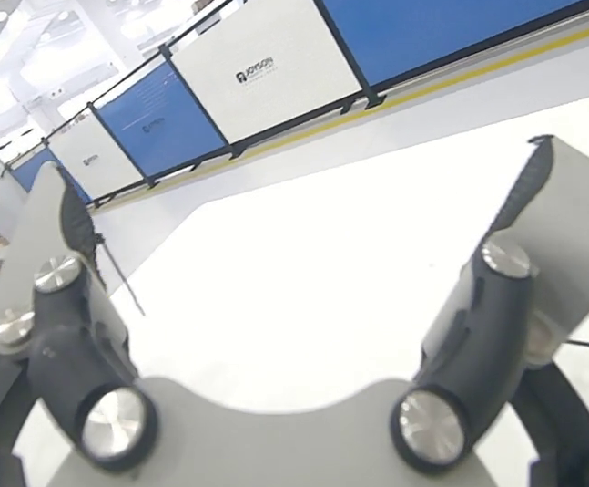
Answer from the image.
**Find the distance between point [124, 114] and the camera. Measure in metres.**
3.502 metres

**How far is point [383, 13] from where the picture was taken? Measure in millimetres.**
2145 millimetres

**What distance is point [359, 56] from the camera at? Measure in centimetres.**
239.9 centimetres

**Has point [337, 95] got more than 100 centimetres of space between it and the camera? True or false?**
true

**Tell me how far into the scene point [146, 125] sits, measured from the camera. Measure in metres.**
3.492 metres

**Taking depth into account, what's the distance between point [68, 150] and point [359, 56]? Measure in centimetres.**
323.4 centimetres

